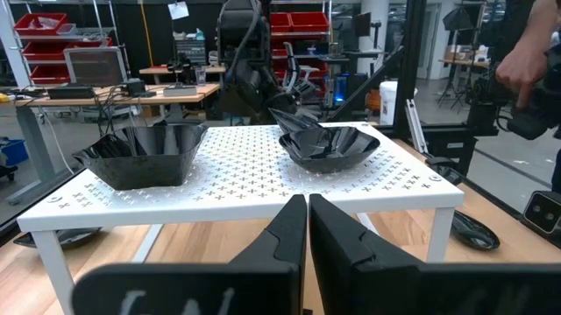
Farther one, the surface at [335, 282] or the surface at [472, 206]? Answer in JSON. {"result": "surface at [472, 206]"}
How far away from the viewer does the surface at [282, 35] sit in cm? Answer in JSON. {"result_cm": 460.0}
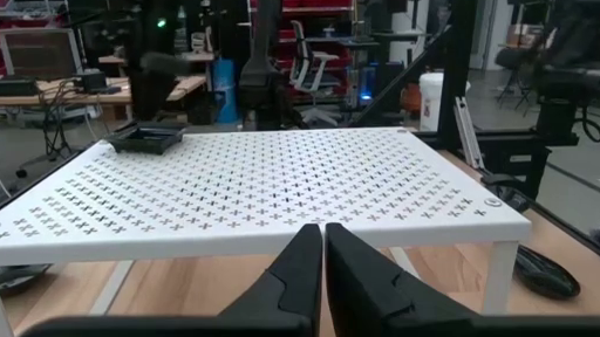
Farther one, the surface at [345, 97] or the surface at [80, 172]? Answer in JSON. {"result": "surface at [345, 97]"}
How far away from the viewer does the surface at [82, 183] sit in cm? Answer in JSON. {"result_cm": 27.2}
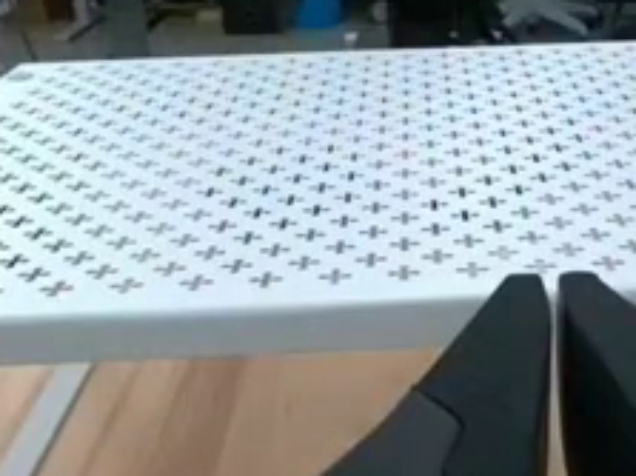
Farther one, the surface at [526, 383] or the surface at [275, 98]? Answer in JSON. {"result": "surface at [275, 98]"}
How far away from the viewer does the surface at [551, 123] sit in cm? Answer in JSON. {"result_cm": 29.6}
